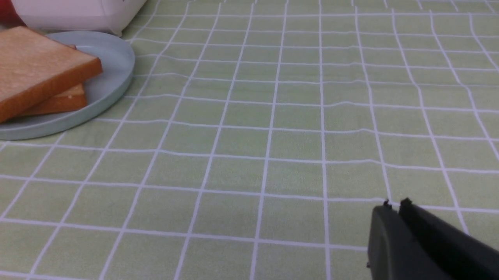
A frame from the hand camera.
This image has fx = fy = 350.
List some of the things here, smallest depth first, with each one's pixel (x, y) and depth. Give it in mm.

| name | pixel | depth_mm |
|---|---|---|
| toasted bread slice | [35, 68] | 341 |
| toasted bread slice | [74, 98] | 343 |
| gray plate | [117, 56] | 416 |

